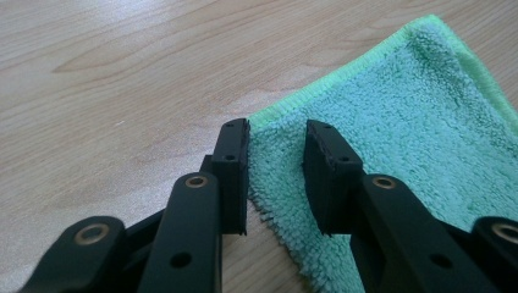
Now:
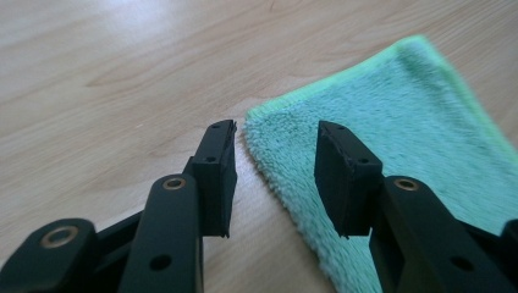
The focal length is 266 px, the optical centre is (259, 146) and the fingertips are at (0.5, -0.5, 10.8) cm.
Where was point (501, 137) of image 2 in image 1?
out of view
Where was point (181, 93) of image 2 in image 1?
[173, 83]
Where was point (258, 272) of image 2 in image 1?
out of view
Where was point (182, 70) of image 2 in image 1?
[174, 54]
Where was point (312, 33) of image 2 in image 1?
[327, 16]
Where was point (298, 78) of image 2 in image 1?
[313, 68]
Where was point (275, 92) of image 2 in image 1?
[286, 84]
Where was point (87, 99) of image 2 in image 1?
[53, 89]
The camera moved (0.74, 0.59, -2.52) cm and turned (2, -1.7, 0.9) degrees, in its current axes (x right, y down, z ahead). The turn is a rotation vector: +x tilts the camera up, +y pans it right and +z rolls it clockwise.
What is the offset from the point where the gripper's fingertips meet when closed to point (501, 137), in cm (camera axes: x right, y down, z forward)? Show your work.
In image 1: out of view, so can't triangulate
Depth: about 15.5 cm
Right of the camera: about 14.3 cm
Down from the camera: about -0.6 cm
Offset = (right, down, depth) - fingertips = (14.3, -0.6, 15.5) - (0.5, -0.5, 10.8) = (13.8, -0.1, 4.7) cm
Between the fingers? no
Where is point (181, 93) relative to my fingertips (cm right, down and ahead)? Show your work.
In image 1: (173, 83)
Lens distortion: small
Without the rotation = (173, 83) rotated by (-2, 1.7, -0.9) degrees = (181, 95)
Parallax in y = 95 - 93 = 2 px, too small to triangulate
Depth: about 14.9 cm
Right of the camera = (x - centre x) * depth / focal length = (181 - 259) * 14.9 / 266 = -4.4 cm
Down from the camera = (y - centre y) * depth / focal length = (93 - 146) * 14.9 / 266 = -3.0 cm
Offset = (right, down, depth) - fingertips = (-4.4, -3.0, 14.9) - (0.5, -0.5, 10.8) = (-4.9, -2.5, 4.1) cm
Between the fingers? no
